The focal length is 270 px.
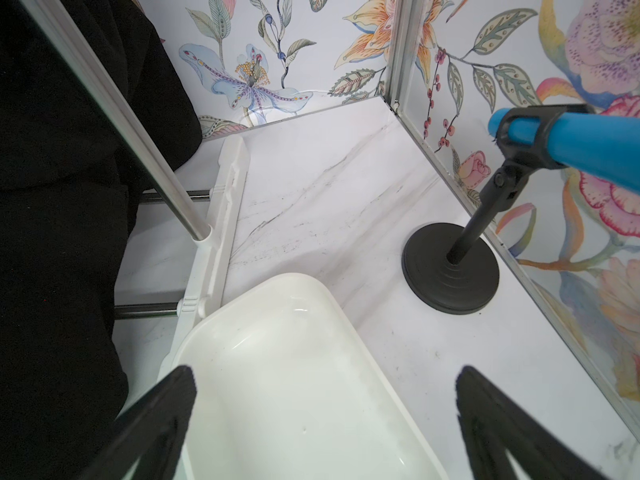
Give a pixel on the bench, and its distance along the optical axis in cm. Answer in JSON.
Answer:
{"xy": [322, 187], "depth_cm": 43.1}

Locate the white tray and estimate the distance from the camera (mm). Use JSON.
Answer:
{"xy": [280, 332], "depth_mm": 315}

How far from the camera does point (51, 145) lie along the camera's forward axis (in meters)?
0.199

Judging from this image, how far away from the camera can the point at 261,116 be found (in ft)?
1.790

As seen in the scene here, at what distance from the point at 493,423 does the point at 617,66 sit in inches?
12.86

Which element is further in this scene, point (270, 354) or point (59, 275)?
point (270, 354)

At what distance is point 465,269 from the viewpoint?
325 millimetres

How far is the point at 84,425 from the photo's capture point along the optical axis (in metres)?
0.233

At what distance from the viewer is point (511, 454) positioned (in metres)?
0.070

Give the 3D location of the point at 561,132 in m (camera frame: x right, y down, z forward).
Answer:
(0.143, -0.060, 0.155)

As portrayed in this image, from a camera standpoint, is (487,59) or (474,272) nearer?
(474,272)

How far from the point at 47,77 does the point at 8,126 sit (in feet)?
0.214

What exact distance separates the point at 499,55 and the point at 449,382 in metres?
0.374

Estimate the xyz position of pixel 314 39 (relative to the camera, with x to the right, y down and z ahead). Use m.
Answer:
(-0.009, -0.336, 0.470)

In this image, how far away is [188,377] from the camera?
95 mm

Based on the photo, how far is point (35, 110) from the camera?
20.5cm

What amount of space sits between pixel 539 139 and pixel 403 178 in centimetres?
26.8

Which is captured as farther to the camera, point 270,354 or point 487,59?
point 487,59

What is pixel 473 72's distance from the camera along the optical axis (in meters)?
0.376
